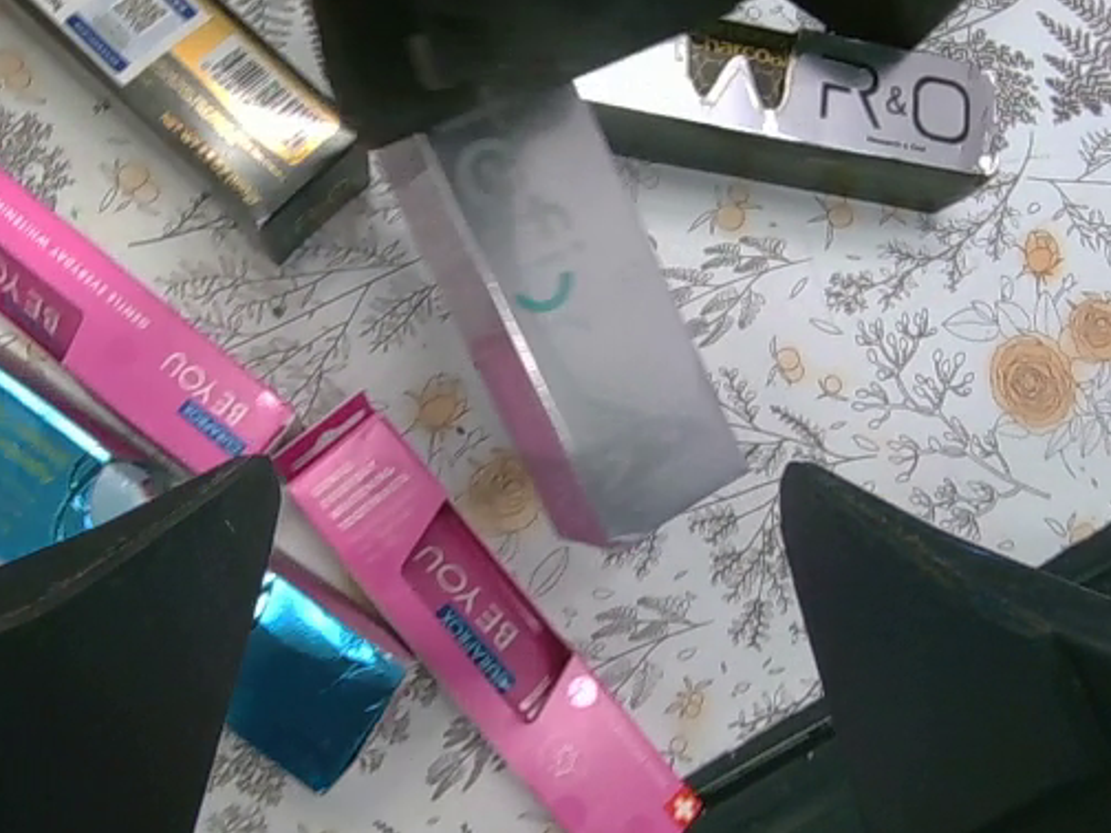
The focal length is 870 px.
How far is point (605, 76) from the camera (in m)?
0.294
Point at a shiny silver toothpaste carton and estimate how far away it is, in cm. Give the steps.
Pixel: (832, 115)
Opposite edges: (775, 182), (803, 32)
Span in the image = sqrt((803 - 775)^2 + (182 - 32)^2) = 153 px
Physical span ≈ 5.4 cm
Distance from the camera = focal length * physical span / span in the image = 870 * 5.4 / 153 = 30.7 cm
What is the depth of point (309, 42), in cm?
32.0
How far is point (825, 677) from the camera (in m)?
0.128
